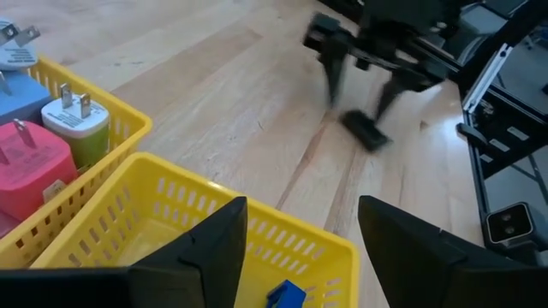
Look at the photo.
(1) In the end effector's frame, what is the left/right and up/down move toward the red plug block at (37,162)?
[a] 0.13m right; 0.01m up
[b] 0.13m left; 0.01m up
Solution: b
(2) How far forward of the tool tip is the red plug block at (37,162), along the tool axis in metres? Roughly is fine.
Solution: 0.03m
